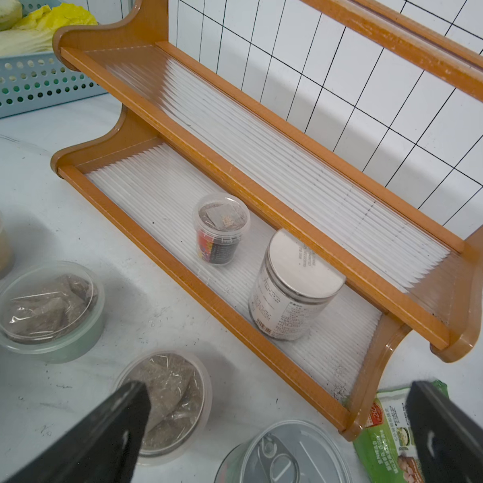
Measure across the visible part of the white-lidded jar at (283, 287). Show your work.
Actual size ≈ 7.1 cm
Opposite edges: (260, 269), (318, 315)
Size in the image = sqrt((318 - 260)^2 + (315 - 269)^2) = 74 px
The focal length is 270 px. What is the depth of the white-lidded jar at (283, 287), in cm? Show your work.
Depth = focal length * actual size / size in the image = 270 * 7.1 / 74 = 25.9 cm
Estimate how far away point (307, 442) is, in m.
0.17
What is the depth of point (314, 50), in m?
0.52
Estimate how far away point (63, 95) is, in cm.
48.8
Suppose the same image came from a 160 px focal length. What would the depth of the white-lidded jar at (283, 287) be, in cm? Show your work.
Depth = focal length * actual size / size in the image = 160 * 7.1 / 74 = 15.4 cm
